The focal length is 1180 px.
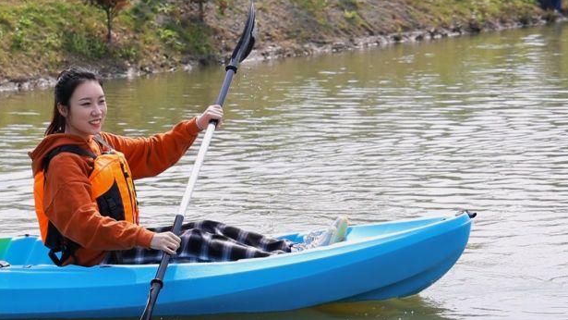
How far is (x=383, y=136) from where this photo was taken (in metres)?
10.1

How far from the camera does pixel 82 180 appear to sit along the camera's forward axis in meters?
4.92

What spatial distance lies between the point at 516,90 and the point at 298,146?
404 cm

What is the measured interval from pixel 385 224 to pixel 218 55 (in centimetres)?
1224

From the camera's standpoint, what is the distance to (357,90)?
540 inches

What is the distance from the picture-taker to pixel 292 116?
11.7 meters

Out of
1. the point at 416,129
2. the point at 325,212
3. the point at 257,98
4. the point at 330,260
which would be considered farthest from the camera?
the point at 257,98

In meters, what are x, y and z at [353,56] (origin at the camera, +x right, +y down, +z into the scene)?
(1.05, -1.57, 18.10)

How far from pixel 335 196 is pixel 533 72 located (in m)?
7.63

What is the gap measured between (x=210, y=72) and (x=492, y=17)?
7959mm

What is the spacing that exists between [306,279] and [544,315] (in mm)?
1022

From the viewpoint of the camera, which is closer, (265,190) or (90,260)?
(90,260)

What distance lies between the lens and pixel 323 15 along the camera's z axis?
66.6 feet

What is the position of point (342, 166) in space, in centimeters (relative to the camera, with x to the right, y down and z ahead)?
(43, 5, 876)

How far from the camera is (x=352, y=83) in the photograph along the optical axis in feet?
47.3

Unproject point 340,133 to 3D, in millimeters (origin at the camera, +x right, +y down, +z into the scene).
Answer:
(493, -231, 10386)

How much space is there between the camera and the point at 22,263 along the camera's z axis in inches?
229

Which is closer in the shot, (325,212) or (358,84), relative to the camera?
(325,212)

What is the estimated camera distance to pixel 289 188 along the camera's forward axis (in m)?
8.05

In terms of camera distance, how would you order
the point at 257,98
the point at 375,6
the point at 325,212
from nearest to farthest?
the point at 325,212, the point at 257,98, the point at 375,6

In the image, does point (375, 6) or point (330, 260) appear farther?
point (375, 6)

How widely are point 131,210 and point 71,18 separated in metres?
12.1

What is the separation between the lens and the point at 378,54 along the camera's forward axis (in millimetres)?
18390
